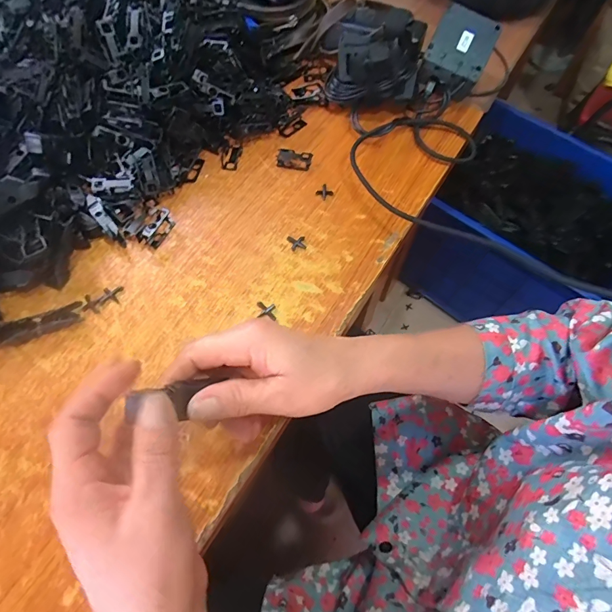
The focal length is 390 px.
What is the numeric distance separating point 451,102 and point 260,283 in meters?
0.362

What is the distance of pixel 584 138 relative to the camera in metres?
0.989

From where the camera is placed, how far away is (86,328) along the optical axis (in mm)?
347

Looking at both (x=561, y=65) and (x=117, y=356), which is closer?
(x=117, y=356)

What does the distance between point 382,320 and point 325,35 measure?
66.8cm

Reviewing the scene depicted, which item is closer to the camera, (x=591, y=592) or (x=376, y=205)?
(x=591, y=592)

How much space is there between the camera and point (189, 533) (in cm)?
20.9

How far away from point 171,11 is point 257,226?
24.9 centimetres

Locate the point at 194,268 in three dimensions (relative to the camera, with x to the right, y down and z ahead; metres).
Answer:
(-0.108, -0.037, 0.380)

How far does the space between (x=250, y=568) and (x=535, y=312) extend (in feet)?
2.316

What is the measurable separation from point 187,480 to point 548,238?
92.5cm

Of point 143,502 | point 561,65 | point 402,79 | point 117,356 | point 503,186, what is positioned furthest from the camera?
point 561,65

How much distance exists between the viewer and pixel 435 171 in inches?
17.95

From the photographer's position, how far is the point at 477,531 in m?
0.327

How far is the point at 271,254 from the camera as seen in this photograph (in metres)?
0.391

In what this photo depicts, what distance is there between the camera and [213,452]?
0.980 ft

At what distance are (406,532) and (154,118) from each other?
1.629ft

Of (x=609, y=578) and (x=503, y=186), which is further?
(x=503, y=186)

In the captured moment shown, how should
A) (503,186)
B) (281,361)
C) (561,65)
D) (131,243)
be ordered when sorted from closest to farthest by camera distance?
(281,361), (131,243), (503,186), (561,65)

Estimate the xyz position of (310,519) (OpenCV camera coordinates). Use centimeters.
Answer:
(0.9, 43.2, 79.3)

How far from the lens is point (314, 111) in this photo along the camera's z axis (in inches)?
19.59

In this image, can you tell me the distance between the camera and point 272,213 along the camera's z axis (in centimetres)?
41.5

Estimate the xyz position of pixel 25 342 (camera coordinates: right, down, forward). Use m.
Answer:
(-0.243, 0.032, 0.339)
